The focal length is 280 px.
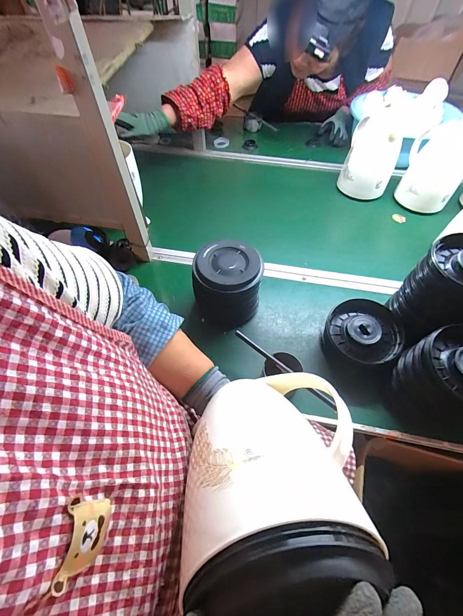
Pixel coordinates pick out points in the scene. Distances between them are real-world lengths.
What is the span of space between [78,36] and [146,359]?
0.46 metres

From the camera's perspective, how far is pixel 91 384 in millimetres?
221

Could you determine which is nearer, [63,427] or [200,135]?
[63,427]

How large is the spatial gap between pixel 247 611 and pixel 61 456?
147 mm

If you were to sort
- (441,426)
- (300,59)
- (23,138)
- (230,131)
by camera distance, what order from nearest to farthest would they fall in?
(441,426) < (23,138) < (300,59) < (230,131)

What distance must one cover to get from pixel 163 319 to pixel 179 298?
0.956 feet

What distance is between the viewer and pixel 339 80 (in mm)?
856

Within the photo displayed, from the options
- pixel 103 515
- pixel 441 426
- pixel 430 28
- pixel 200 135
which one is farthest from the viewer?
pixel 430 28

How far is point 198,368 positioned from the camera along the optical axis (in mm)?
385

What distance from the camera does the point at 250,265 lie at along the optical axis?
55.1cm

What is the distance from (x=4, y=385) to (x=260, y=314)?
1.694 ft

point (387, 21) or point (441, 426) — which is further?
point (387, 21)

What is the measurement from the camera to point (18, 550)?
0.14 m

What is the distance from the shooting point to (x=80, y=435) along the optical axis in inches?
7.86

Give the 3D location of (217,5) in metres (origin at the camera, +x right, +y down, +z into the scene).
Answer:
(-0.058, -1.287, 1.196)

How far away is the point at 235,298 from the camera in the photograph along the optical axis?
22.83 inches

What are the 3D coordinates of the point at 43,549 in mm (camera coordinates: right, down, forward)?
(-105, 135, 158)

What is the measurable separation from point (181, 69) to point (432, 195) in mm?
766

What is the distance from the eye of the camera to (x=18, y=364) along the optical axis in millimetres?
183

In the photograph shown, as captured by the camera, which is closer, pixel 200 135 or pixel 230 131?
pixel 200 135

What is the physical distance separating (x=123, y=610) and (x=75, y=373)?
0.16 meters

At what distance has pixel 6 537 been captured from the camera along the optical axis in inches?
5.58

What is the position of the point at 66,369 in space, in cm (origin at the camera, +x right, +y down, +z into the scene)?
(-12.3, 4.6, 21.1)
